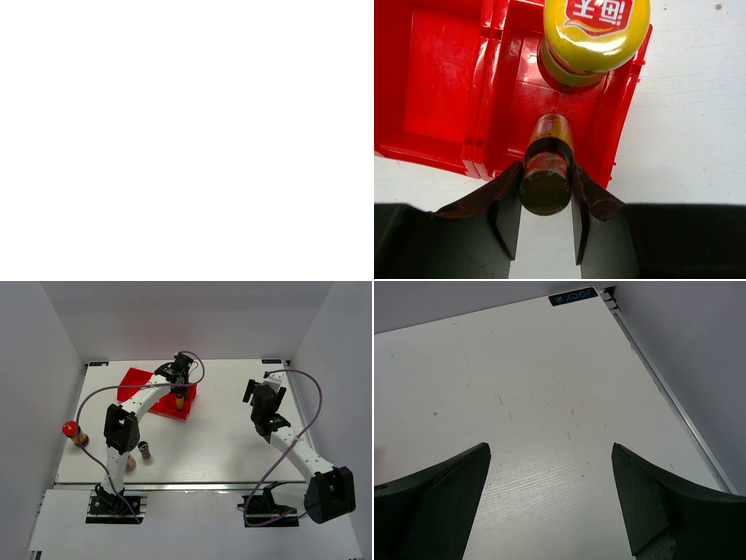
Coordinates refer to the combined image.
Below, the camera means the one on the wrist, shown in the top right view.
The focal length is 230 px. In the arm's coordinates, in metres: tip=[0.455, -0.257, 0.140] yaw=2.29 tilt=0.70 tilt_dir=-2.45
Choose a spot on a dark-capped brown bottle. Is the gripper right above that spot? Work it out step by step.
Dark-capped brown bottle: at (546, 177)
Spot straight below the gripper: (547, 167)
Offset right in the picture ≈ 0.000 m
Offset up in the picture ≈ 0.004 m
Picture right, in the arm's axes = (cos(yaw), sin(yaw)) = (cos(2.29), sin(2.29)) = (-0.659, 0.752)
Picture up, in the arm's axes = (-sin(yaw), cos(yaw)) = (-0.752, -0.659)
Move = offset right · picture right + offset up · picture up = 0.000 · (-0.659, 0.752) + 0.004 · (-0.752, -0.659) = (-0.003, -0.003) m
Goal = tip + move = (0.455, -0.257) + (-0.003, -0.003) = (0.452, -0.260) m
Distance to move = √((-0.003)² + (-0.003)²) = 0.004 m
Lined up (within 0.02 m)? 0.004 < 0.02, so yes
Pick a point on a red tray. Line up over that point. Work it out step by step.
Red tray: at (444, 87)
Spot straight below the gripper: (547, 167)
Offset right in the picture ≈ -0.120 m
Offset up in the picture ≈ 0.057 m
Picture right, in the arm's axes = (cos(yaw), sin(yaw)) = (cos(2.29), sin(2.29)) = (-0.659, 0.752)
Picture up, in the arm's axes = (-sin(yaw), cos(yaw)) = (-0.752, -0.659)
Move = offset right · picture right + offset up · picture up = -0.120 · (-0.659, 0.752) + 0.057 · (-0.752, -0.659) = (0.036, -0.128) m
Goal = tip + move = (0.455, -0.257) + (0.036, -0.128) = (0.491, -0.385) m
Distance to move = √(0.036² + (-0.128)²) = 0.133 m
Lined up before the move (within 0.02 m)? 0.133 ≥ 0.02, so no
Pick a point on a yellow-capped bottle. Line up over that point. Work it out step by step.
Yellow-capped bottle: at (596, 30)
Spot straight below the gripper: (547, 167)
Offset right in the picture ≈ 0.016 m
Offset up in the picture ≈ 0.064 m
Picture right, in the arm's axes = (cos(yaw), sin(yaw)) = (cos(2.29), sin(2.29)) = (-0.659, 0.752)
Picture up, in the arm's axes = (-sin(yaw), cos(yaw)) = (-0.752, -0.659)
Move = offset right · picture right + offset up · picture up = 0.016 · (-0.659, 0.752) + 0.064 · (-0.752, -0.659) = (-0.059, -0.030) m
Goal = tip + move = (0.455, -0.257) + (-0.059, -0.030) = (0.396, -0.287) m
Distance to move = √((-0.059)² + (-0.030)²) = 0.066 m
Lined up before the move (within 0.02 m)? 0.066 ≥ 0.02, so no
